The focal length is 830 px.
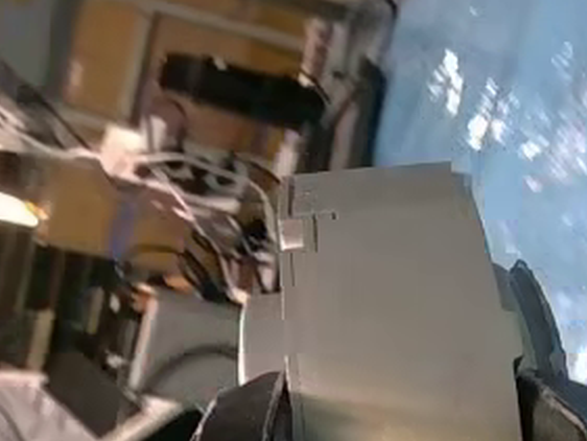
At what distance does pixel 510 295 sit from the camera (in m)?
0.10

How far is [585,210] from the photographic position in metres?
0.34

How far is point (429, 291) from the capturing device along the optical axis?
97 mm

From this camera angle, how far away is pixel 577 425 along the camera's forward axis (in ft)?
0.24

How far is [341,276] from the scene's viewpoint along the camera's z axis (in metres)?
0.10

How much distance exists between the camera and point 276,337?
0.11 m

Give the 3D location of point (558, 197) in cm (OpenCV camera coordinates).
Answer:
(11.7, -1.0, 36.6)

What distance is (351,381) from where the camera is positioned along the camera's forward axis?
3.52 inches

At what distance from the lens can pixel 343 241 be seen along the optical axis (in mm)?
105

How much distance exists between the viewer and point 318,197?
0.11m

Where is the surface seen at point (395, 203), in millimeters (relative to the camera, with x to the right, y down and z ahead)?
(14, -2, 109)
